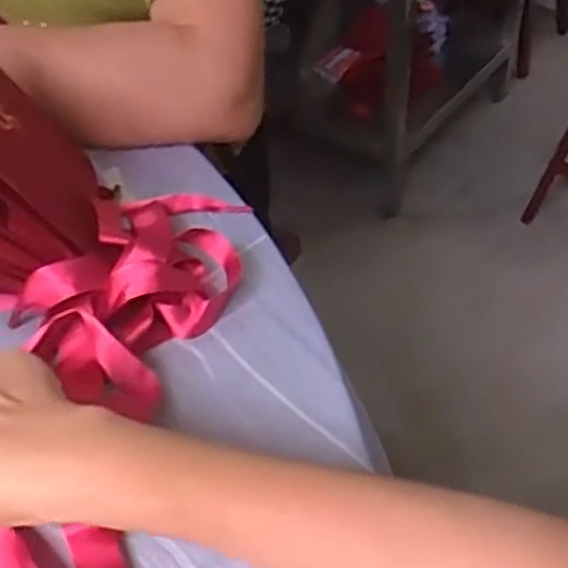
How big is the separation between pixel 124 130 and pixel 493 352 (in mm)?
1483

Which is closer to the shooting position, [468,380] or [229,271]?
[229,271]

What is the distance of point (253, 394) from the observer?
1.302 feet

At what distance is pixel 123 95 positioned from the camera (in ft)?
1.75

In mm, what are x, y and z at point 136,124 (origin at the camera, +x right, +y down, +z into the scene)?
(-99, -108, 544)

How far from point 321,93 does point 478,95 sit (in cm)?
59.4

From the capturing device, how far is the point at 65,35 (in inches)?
20.84

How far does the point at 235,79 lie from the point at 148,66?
0.192ft

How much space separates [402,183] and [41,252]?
141.7cm

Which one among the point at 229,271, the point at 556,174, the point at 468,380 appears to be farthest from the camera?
the point at 468,380

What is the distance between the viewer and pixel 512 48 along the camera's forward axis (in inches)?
76.16

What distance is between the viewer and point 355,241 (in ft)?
6.27

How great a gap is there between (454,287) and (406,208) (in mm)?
237

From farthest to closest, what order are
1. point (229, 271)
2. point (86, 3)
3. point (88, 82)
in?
point (86, 3)
point (88, 82)
point (229, 271)

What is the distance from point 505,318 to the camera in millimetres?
1824

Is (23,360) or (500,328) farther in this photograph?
(500,328)

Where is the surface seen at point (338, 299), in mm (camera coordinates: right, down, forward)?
(154, 46, 2012)

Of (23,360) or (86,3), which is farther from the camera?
(86,3)

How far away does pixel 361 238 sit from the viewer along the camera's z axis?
1897mm

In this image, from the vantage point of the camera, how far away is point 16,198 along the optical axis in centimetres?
41.1

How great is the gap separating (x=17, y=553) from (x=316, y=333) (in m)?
0.19

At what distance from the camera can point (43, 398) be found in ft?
1.00

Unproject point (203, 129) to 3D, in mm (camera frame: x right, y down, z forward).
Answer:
(-54, -108, 554)
